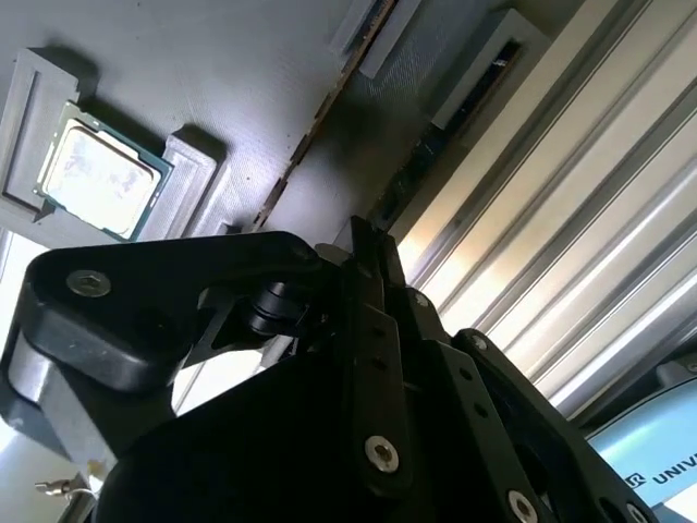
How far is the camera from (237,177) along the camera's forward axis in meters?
0.15

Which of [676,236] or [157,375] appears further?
[676,236]

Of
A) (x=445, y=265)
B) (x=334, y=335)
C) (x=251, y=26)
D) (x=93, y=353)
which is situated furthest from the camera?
(x=445, y=265)

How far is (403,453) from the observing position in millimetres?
64

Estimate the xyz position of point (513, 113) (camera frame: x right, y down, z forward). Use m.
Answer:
(0.059, -0.052, 0.152)

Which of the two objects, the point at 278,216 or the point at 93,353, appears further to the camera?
the point at 278,216

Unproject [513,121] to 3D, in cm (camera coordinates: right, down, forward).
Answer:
(6.0, -5.0, 15.4)

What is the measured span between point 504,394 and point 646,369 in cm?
15.4

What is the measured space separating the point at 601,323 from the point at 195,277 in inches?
7.22

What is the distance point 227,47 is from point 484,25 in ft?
0.26

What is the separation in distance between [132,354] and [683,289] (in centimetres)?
21.6

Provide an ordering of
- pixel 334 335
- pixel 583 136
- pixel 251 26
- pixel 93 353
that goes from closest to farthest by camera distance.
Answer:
1. pixel 93 353
2. pixel 334 335
3. pixel 251 26
4. pixel 583 136

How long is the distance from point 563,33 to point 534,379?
15.1 cm

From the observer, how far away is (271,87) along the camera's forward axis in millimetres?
141

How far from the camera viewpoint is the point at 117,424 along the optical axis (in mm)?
63

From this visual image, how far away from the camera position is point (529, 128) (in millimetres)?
156

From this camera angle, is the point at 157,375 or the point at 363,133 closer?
the point at 157,375

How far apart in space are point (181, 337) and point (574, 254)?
16.3 centimetres

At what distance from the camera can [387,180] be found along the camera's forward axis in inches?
6.19

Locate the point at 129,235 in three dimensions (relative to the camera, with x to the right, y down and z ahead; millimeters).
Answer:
(-78, -9, 153)

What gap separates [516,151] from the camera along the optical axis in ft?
0.52

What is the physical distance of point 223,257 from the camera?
0.312 ft

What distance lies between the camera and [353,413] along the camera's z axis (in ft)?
0.22
